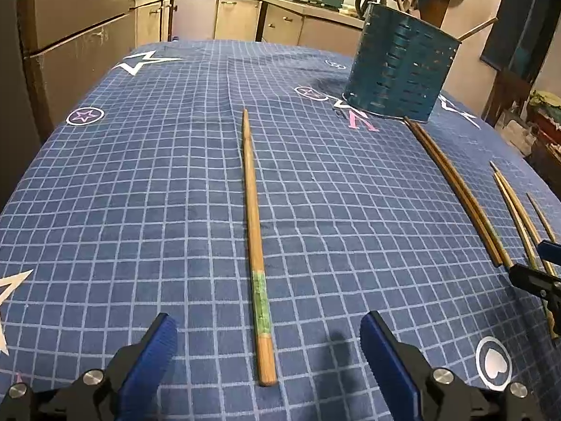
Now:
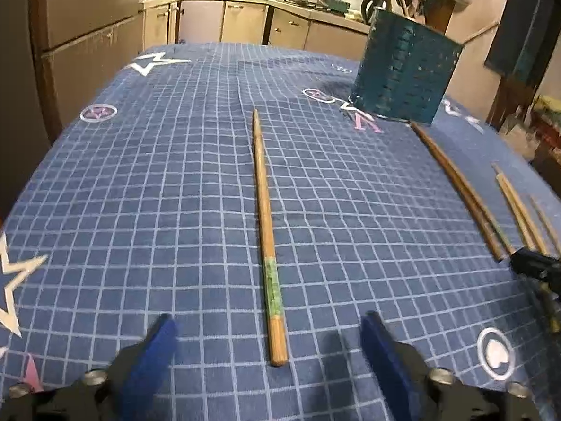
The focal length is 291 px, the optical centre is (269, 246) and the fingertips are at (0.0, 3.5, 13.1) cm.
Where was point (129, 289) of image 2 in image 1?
[113, 306]
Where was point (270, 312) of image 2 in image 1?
[258, 330]
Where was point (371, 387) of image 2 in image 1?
[363, 405]
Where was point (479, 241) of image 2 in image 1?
[478, 245]
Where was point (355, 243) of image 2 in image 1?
[349, 252]
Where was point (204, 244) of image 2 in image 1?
[189, 257]
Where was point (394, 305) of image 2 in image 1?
[389, 317]
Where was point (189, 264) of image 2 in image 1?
[174, 278]
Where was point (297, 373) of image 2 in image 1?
[287, 393]
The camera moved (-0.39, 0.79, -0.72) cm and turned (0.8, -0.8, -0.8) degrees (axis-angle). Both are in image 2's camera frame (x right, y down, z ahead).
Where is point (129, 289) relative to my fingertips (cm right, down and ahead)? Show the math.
Same point in image 1: (113, 306)
Lens distortion: too large to triangulate
Depth ≈ 12.7 cm
Right of the camera ≈ -6.7 cm
Down from the camera ≈ 2.1 cm
From the fingertips = (right, down, depth) − fingertips = (-6.7, 2.1, 12.7) − (0.0, 3.5, 13.1) = (-6.7, -1.4, -0.4) cm
Would closing now pinch that exact spot? no
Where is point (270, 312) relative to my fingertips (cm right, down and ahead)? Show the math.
Same point in image 1: (258, 330)
Lens distortion: too large to triangulate
Depth ≈ 12.9 cm
Right of the camera = (x − centre x) × depth ÷ focal length = (270 − 269) × 12.9 ÷ 291 = 0.0 cm
Down from the camera = (y − centre y) × depth ÷ focal length = (312 − 246) × 12.9 ÷ 291 = 2.9 cm
From the fingertips = (right, down, depth) − fingertips = (0.0, 2.9, 12.9) − (0.0, 3.5, 13.1) = (0.0, -0.6, -0.2) cm
Would closing now pinch that exact spot? yes
